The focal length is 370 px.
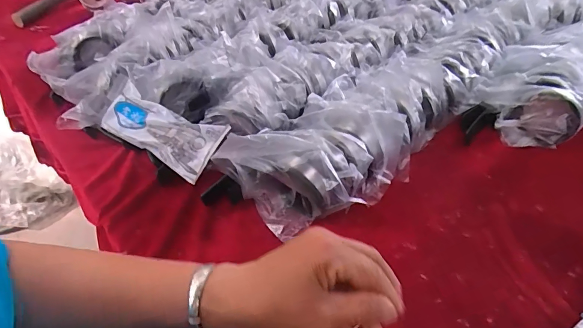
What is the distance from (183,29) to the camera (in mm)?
614

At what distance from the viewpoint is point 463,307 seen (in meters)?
0.327

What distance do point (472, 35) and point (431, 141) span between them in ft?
0.661

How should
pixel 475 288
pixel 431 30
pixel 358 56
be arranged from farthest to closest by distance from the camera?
pixel 431 30 > pixel 358 56 > pixel 475 288

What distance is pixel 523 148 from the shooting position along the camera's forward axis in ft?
1.574

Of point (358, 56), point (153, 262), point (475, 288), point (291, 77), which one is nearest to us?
point (153, 262)

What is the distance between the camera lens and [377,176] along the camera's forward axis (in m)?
0.409

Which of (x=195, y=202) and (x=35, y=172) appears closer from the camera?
(x=195, y=202)

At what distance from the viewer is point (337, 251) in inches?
9.69

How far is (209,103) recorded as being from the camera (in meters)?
0.511

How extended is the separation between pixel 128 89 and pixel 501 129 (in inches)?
19.58

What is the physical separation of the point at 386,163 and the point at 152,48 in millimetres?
393

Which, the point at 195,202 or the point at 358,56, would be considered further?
the point at 358,56

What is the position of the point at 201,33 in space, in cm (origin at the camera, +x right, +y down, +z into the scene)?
(-15.4, -22.2, 62.9)

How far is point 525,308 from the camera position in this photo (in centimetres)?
32.5

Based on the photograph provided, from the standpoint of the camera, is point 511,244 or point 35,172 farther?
point 35,172

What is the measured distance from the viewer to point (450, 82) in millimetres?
486

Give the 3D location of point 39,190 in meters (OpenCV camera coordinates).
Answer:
(-0.921, 0.098, 1.344)

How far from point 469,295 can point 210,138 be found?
31.5 centimetres

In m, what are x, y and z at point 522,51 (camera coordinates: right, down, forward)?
(0.321, -0.156, 0.511)

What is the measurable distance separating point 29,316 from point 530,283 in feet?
1.408

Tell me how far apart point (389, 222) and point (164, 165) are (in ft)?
0.871

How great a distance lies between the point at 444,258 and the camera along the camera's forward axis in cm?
36.4
